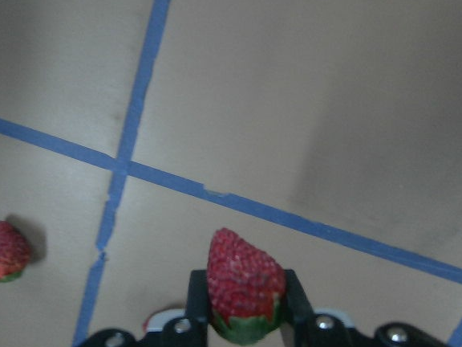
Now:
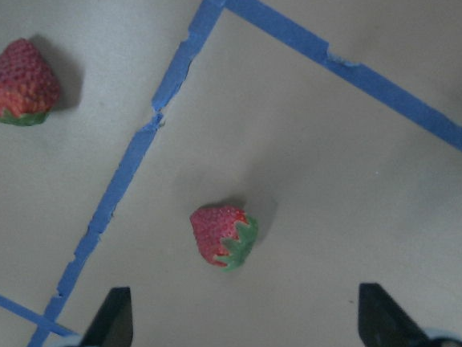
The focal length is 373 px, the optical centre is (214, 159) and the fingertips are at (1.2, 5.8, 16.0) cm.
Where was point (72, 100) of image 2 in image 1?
[41, 254]
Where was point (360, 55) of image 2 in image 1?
[227, 188]
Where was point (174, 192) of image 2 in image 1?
[127, 307]
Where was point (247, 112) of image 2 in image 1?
[163, 239]
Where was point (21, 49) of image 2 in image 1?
out of view
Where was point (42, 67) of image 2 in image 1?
[13, 240]
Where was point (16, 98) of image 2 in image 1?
out of view
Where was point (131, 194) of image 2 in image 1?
[97, 315]
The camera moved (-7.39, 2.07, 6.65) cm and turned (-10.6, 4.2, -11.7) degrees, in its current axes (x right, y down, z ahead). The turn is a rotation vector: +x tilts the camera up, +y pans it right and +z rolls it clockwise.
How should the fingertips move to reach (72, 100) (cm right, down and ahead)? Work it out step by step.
Match in image 1: (41, 254)
Lens distortion: small
Without the rotation = (41, 254) rotated by (10.6, -4.2, 11.7) degrees = (2, 146)
Parallax in x = 2 - 72 = -70 px
Pixels from centre = 2 - 214 = -212 px
Depth = (focal length * move right - pixels from centre * move ahead) / parallax = (373 * (-7.39) - (-212) * 6.65) / (-70) = (-2756.47 - (-1409.8)) / (-70) = -1346.67 / (-70) = 19.2 cm
Right of the camera = (x - centre x) * depth / focal length = (72 - 214) * 19.2 / 373 = -7.3 cm
Down from the camera = (y - centre y) * depth / focal length = (100 - 159) * 19.2 / 373 = -3.0 cm
From the fingertips = (right, down, depth) - fingertips = (-7.3, -3.0, 19.2) - (1.2, 5.8, 16.0) = (-8.5, -8.8, 3.2) cm
Between the fingers? no
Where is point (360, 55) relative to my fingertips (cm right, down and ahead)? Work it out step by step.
Match in image 1: (227, 188)
Lens distortion: small
Without the rotation = (227, 188) rotated by (10.6, -4.2, 11.7) degrees = (201, 118)
Parallax in x = 201 - 360 = -159 px
Pixels from centre = 201 - 214 = -13 px
Depth = (focal length * move right - pixels from centre * move ahead) / parallax = (373 * (-7.39) - (-13) * 6.65) / (-159) = (-2756.47 - (-86.45)) / (-159) = -2670.02 / (-159) = 16.8 cm
Right of the camera = (x - centre x) * depth / focal length = (360 - 214) * 16.8 / 373 = 6.6 cm
Down from the camera = (y - centre y) * depth / focal length = (55 - 159) * 16.8 / 373 = -4.7 cm
From the fingertips = (right, down, depth) - fingertips = (6.6, -4.7, 16.8) - (1.2, 5.8, 16.0) = (5.4, -10.5, 0.8) cm
Between the fingers? no
